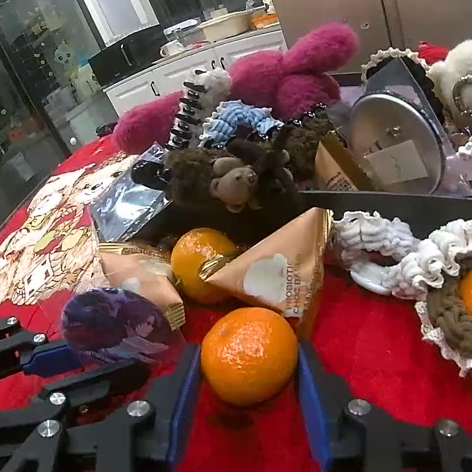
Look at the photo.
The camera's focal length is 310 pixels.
### What gripper opening do I need for the mandarin at (247, 360)?
Approximately 36 millimeters

### How far away does the mandarin at (247, 360) sit from the point where this was shot?
Approximately 101 millimeters

